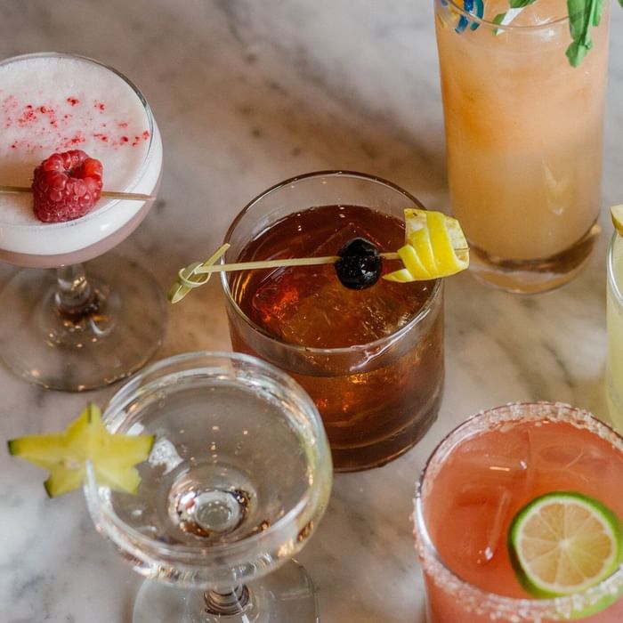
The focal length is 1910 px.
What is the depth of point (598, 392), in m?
0.80
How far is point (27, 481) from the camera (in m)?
0.80
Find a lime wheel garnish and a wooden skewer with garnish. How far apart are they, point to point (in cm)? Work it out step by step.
Lime wheel garnish: pixel (563, 544), depth ≈ 67.6 cm
Wooden skewer with garnish: pixel (360, 257), depth ≈ 72.7 cm
Offset across the image ≈ 12.5 cm
Depth offset = 72.7 - 67.6 = 5.1 cm
Straight-line distance = √(offset across the image² + depth offset²) = √(12.5² + 5.1²) = 13.5 cm
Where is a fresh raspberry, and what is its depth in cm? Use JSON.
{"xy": [66, 186], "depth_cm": 75.7}
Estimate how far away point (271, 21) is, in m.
0.93
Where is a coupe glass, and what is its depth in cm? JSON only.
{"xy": [218, 491], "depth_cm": 72.4}
